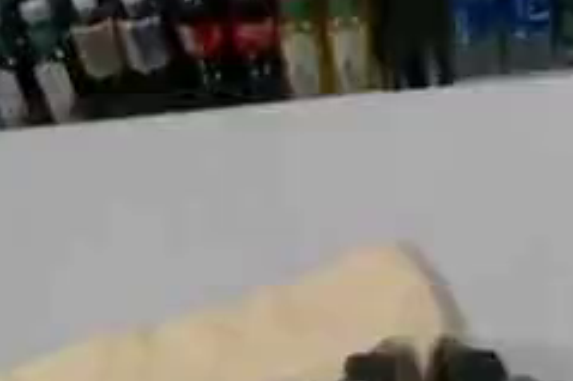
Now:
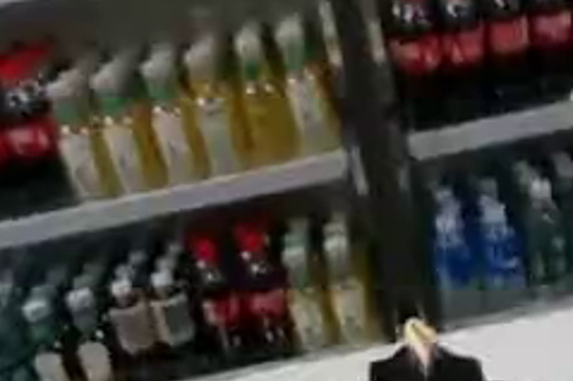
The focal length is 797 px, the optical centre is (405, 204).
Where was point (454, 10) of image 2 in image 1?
out of view
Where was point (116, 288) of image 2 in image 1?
[78, 1]
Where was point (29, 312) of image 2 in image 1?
out of view
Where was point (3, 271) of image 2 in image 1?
out of view
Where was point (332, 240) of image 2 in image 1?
out of view
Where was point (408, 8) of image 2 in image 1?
out of view
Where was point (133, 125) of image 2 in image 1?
out of view
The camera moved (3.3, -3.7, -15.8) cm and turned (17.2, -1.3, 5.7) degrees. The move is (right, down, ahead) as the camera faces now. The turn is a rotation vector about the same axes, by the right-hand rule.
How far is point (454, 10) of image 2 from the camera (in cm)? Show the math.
In image 1: out of view, so can't triangulate
Depth ≈ 121.7 cm
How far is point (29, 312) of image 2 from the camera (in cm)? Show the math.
In image 1: out of view, so can't triangulate
Depth ≈ 128.2 cm
